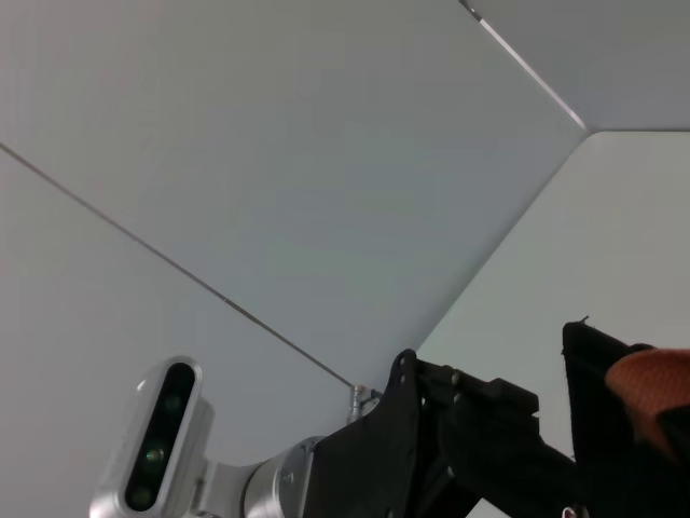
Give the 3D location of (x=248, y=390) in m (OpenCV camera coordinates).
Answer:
(-0.118, 0.148, 0.745)

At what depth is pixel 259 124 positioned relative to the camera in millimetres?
681

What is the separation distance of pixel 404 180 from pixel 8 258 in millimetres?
417

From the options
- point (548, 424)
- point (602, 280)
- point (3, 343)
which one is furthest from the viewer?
point (3, 343)

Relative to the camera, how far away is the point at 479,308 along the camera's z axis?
0.709m

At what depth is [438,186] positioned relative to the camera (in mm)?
754

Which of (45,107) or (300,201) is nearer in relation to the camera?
(45,107)

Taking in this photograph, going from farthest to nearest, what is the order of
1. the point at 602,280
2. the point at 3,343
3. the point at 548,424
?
the point at 3,343, the point at 602,280, the point at 548,424

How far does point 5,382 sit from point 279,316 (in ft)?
0.932

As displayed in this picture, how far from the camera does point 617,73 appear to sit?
0.637m

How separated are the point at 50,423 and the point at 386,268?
0.397m

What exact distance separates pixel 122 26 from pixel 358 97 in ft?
0.796

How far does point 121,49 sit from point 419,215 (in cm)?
35.7

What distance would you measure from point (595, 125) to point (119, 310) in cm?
56.8

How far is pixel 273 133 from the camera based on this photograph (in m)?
0.687

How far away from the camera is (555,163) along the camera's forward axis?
0.788m

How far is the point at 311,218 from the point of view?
0.721m

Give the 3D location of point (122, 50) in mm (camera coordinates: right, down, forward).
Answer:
(-219, -201, 629)

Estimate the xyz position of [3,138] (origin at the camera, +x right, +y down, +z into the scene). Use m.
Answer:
(-0.327, -0.114, 0.619)

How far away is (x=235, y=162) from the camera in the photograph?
684 mm

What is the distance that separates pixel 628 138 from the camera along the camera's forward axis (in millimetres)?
696

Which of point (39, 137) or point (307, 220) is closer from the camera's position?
point (39, 137)

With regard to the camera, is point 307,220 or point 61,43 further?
point 307,220
